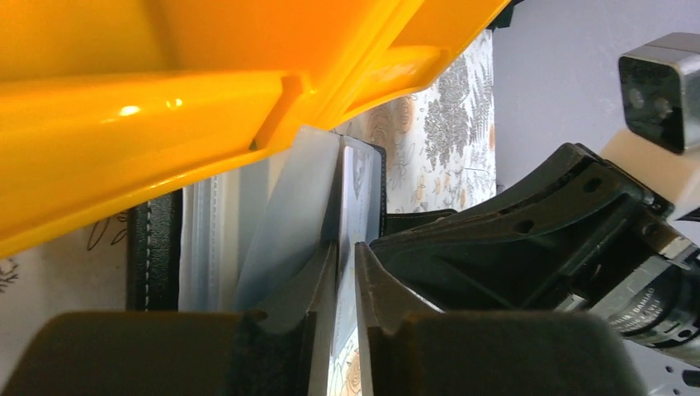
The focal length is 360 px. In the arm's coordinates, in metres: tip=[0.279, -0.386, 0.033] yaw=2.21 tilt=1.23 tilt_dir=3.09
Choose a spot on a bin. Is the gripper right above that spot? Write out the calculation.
Bin: pixel (148, 108)
Spot straight below the gripper: (343, 245)
Offset right in the picture ≈ -0.095 m
Offset up in the picture ≈ 0.038 m
Picture right, in the arm's axes = (cos(yaw), sin(yaw)) = (cos(2.21), sin(2.21)) = (-0.597, 0.803)
Picture up, in the arm's axes = (-sin(yaw), cos(yaw)) = (-0.803, -0.597)
Move = offset right · picture right + offset up · picture up = -0.095 · (-0.597, 0.803) + 0.038 · (-0.803, -0.597) = (0.026, -0.099) m
Target = tip + move = (0.279, -0.386) + (0.026, -0.099) = (0.305, -0.485) m
Distance to move = √(0.026² + (-0.099)²) = 0.102 m
Lined up (within 0.02 m)? 0.102 ≥ 0.02, so no
